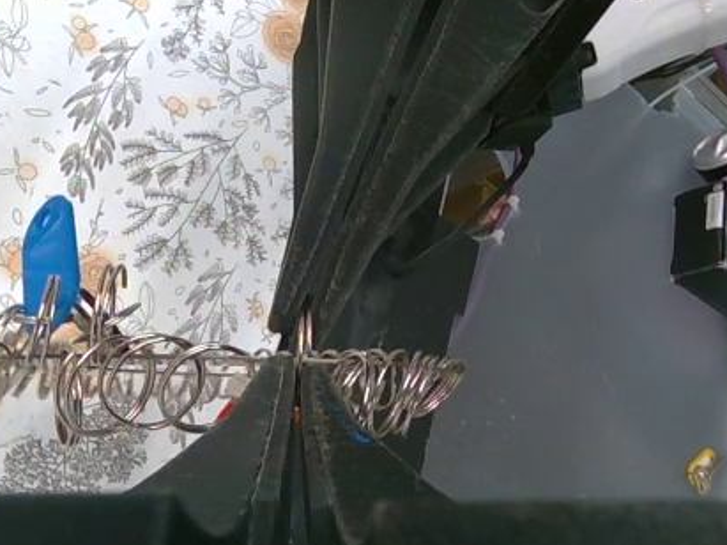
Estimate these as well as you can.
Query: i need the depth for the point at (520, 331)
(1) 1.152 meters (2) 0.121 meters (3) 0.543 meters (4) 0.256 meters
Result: (3) 0.543 meters
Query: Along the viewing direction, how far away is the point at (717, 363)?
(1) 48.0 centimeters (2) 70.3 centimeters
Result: (2) 70.3 centimeters
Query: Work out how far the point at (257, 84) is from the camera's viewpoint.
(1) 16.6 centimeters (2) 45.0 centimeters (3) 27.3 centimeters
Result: (2) 45.0 centimeters
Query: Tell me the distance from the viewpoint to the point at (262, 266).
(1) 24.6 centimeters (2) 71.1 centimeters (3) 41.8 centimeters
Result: (3) 41.8 centimeters
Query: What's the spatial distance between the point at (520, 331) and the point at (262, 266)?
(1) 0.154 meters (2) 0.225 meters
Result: (2) 0.225 meters
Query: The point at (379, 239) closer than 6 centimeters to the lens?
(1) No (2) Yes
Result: (1) No
